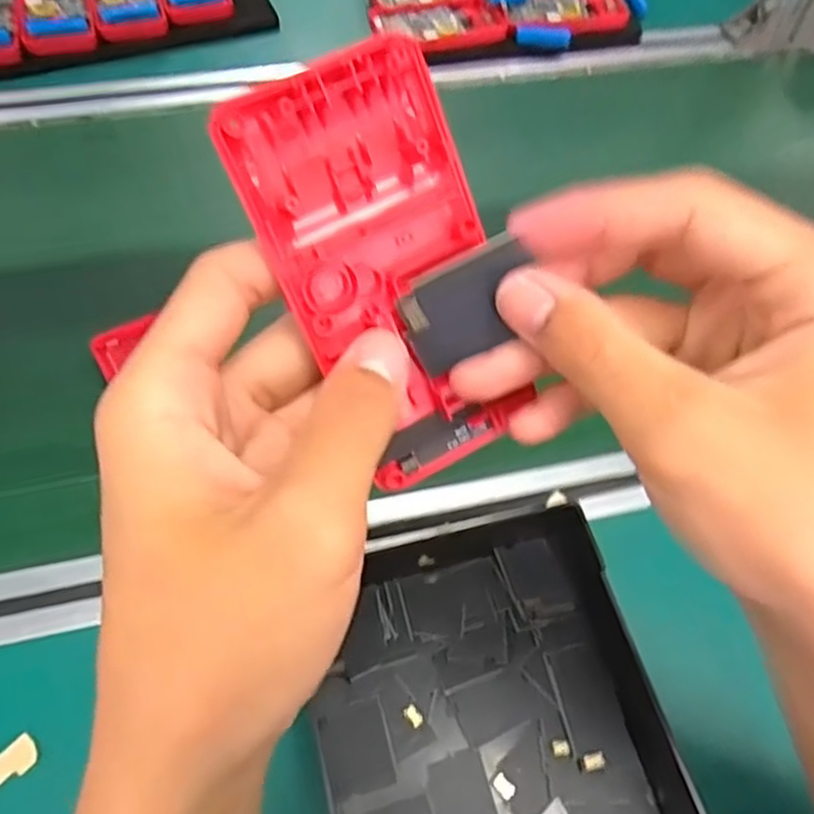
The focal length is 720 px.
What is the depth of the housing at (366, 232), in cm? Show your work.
Edge pixels: (305, 69), (476, 449)
Real size ≈ 12.1 cm
Apparent size = √((476 - 305)² + (449 - 69)²) = 417 px
Distance = focal length · real size / apparent size = 720 · 12.1 / 417 = 20.9 cm
